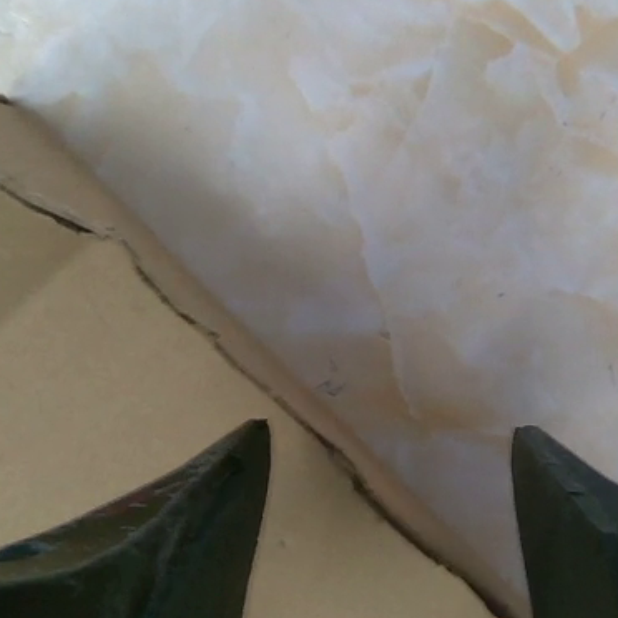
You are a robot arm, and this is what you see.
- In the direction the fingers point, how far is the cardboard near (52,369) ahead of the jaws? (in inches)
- Around 0.9 inches forward.
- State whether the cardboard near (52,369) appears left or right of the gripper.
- Left, I think.
